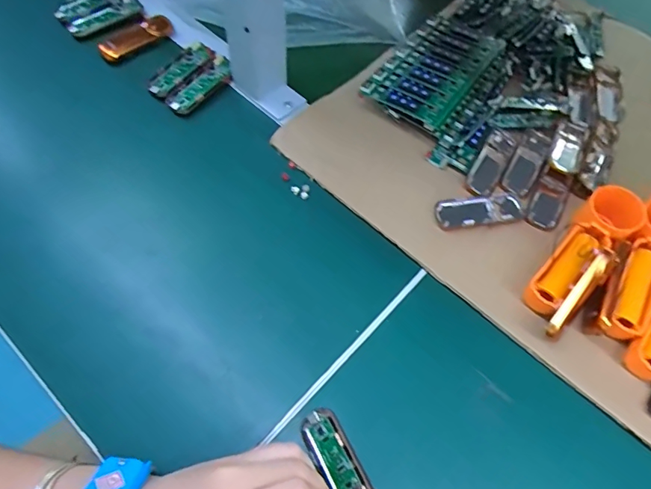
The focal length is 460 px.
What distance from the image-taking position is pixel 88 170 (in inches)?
26.97

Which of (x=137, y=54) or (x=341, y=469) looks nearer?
(x=341, y=469)

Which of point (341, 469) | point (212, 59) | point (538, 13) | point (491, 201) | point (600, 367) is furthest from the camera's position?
point (538, 13)

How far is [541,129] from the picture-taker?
46.8 centimetres

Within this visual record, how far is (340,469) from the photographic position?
309 mm

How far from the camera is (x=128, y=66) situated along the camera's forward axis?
0.477 meters

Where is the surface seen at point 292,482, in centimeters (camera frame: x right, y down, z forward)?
(-1.9, 13.4, 26.0)

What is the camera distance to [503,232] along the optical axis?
417mm

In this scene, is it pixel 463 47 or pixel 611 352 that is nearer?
pixel 611 352

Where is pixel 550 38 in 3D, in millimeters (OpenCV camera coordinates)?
(248, -227, 510)

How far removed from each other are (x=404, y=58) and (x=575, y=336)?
308 millimetres

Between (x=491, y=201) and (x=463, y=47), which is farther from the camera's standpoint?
(x=463, y=47)

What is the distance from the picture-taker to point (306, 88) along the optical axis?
20.30 inches

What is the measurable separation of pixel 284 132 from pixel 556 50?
0.314 meters

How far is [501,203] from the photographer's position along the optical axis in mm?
423

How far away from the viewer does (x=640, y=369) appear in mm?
345

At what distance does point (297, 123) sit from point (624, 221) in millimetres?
299

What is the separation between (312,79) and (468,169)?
20.3 centimetres

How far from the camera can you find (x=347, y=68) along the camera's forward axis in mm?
542

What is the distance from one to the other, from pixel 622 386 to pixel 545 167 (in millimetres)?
203

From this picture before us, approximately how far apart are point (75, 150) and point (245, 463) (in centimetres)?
56.0

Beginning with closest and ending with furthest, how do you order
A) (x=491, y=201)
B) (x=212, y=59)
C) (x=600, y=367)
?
1. (x=600, y=367)
2. (x=491, y=201)
3. (x=212, y=59)

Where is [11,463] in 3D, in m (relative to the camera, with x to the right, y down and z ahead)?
(-0.214, 0.149, 0.314)
